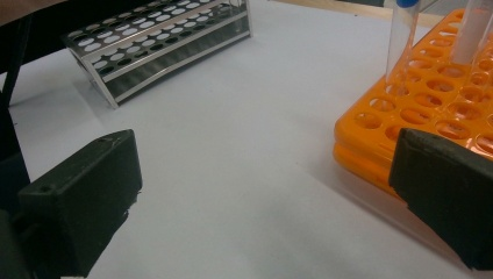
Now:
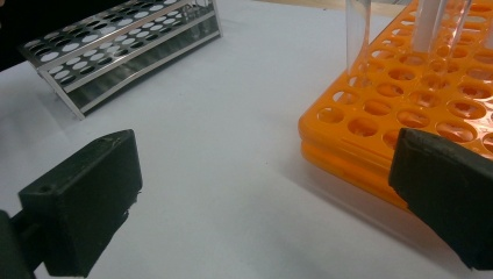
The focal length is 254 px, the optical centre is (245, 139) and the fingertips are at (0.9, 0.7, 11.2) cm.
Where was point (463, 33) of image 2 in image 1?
out of view
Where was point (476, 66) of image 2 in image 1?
out of view
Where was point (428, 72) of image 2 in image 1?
[468, 84]
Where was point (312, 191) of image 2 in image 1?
[341, 193]
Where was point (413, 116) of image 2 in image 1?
[448, 127]
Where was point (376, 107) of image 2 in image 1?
[413, 116]
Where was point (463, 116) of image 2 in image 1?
out of view
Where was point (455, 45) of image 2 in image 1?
out of view
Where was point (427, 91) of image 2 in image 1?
[466, 103]
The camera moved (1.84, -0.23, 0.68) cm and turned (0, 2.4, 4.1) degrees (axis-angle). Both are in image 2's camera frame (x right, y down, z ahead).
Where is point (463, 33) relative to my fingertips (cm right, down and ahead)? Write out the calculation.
Match in image 1: out of view, so can't triangulate
Estimated depth ≈ 21.4 cm
Right of the camera ≈ 18.5 cm
Down from the camera ≈ -9.0 cm
From the fingertips = (right, down, depth) − fingertips = (18.5, -9.0, 21.4) − (0.9, 0.7, 11.2) = (17.6, -9.7, 10.2) cm
Between the fingers? no
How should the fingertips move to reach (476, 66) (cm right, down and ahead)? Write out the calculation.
Match in image 1: out of view, so can't triangulate
Estimated depth ≈ 18.2 cm
Right of the camera ≈ 16.7 cm
Down from the camera ≈ -5.3 cm
From the fingertips = (right, down, depth) − fingertips = (16.7, -5.3, 18.2) − (0.9, 0.7, 11.2) = (15.8, -6.0, 7.0) cm
Between the fingers? no
